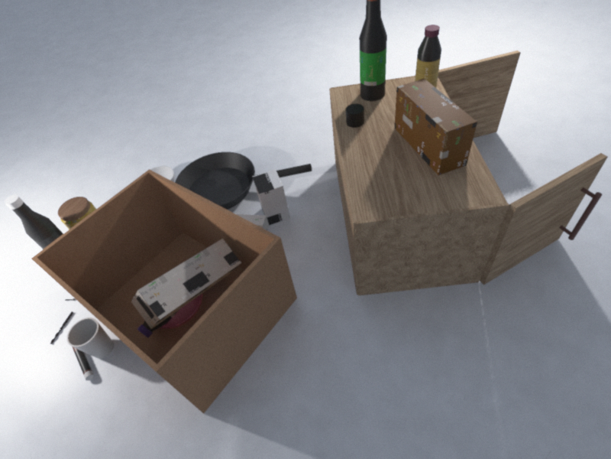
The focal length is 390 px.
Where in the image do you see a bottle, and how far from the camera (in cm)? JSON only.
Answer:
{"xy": [429, 56], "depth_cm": 82.4}

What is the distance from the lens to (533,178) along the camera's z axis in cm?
102.9

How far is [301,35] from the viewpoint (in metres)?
1.77

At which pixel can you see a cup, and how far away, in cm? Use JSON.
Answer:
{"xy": [85, 333], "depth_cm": 83.5}

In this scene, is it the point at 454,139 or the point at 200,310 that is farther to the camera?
the point at 200,310

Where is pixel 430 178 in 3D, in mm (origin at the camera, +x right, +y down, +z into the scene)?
(236, -96, 731)

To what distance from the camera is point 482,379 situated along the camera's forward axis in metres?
0.72

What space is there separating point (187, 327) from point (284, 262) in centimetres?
28.8

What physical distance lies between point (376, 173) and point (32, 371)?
0.85m

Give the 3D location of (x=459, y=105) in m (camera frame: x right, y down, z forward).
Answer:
(0.421, -0.340, 1.058)

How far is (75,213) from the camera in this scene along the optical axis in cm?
99.9

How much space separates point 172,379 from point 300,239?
18.74 inches

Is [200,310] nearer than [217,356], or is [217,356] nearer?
[217,356]

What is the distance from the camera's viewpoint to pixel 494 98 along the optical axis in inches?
42.11

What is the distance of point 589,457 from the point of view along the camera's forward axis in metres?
0.62

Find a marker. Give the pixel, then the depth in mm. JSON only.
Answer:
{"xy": [83, 364], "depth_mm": 824}

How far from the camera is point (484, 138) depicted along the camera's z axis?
115.7 cm

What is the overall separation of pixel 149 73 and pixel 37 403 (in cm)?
140.0

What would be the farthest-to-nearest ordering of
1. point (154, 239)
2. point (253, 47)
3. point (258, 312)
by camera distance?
point (253, 47)
point (154, 239)
point (258, 312)

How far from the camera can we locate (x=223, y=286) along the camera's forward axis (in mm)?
926

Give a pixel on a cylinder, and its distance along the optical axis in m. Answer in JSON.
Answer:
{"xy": [354, 115], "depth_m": 0.840}
